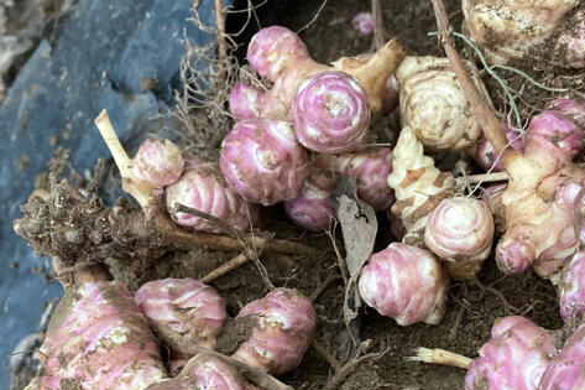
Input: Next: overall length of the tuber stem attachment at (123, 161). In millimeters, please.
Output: About 45 mm
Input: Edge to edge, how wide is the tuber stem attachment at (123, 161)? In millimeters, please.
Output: About 7 mm
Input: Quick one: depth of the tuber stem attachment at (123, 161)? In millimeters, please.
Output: About 473 mm
